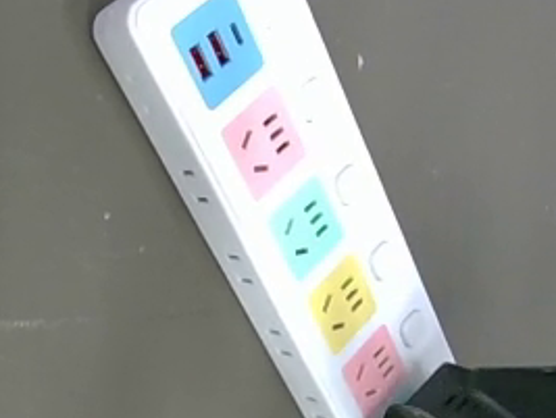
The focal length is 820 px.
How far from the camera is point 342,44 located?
1.300 feet

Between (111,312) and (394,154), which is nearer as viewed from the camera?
(111,312)

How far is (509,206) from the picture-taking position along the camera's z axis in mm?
495

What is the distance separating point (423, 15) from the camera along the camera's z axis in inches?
17.07

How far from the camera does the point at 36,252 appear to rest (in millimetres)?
291

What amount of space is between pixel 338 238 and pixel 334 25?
10.1cm

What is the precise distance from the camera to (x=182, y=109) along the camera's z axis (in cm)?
29.8

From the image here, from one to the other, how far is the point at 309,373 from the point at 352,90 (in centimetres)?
13.6

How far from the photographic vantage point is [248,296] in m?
0.340

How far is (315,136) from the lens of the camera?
1.127 feet

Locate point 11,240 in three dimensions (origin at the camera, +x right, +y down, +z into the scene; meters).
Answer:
(-0.096, 0.011, 0.284)

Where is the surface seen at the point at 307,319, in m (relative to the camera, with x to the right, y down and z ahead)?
(0.012, 0.047, 0.346)

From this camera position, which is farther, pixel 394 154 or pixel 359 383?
pixel 394 154

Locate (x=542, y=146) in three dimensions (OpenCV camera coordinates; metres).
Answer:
(0.151, -0.034, 0.514)

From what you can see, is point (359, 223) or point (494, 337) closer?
point (359, 223)

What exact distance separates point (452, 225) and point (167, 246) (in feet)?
0.618

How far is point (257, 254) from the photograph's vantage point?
12.78 inches

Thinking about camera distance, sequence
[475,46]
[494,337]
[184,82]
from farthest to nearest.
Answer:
[494,337], [475,46], [184,82]

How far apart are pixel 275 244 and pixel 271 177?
0.087 ft

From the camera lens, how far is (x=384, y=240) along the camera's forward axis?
0.377 metres

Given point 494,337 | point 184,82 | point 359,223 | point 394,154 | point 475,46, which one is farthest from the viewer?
point 494,337

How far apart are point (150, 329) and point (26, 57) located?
11.7 cm

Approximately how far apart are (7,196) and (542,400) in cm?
21.6
